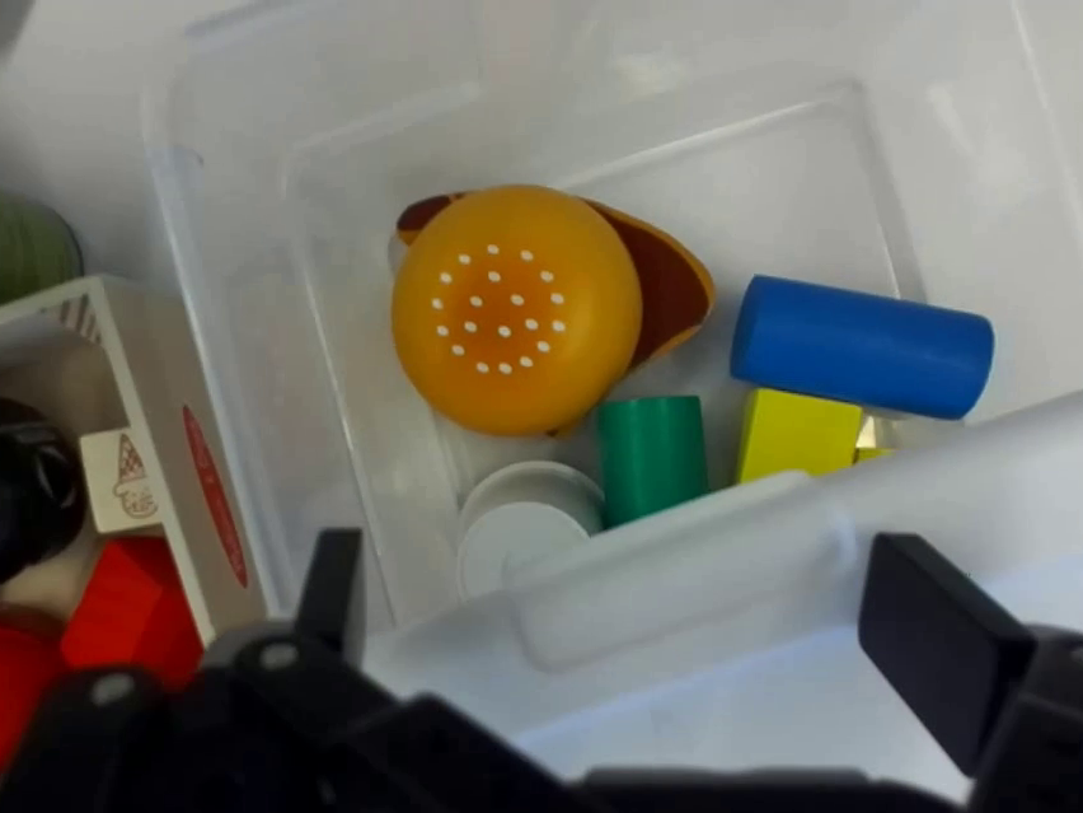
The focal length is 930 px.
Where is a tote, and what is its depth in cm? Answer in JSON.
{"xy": [212, 255], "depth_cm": 19.9}
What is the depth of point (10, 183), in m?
0.31
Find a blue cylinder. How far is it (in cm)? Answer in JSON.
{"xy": [859, 347], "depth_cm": 24.4}
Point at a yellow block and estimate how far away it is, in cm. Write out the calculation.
Location: (797, 431)
Endpoints: (742, 434), (857, 445)
Size in pixels = √((857 - 742)² + (445 - 434)²) = 116 px
True size ≈ 3.1 cm
Depth = focal length · true size / size in pixels = 930 · 3.1 / 116 = 24.9 cm
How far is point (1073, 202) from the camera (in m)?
0.27
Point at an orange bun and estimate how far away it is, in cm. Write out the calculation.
Location: (510, 311)
Endpoints: (517, 186), (517, 437)
Size in pixels = 437 - 186 = 251 px
True size ≈ 6.9 cm
Depth = focal length · true size / size in pixels = 930 · 6.9 / 251 = 25.6 cm
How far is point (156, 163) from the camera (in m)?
0.18
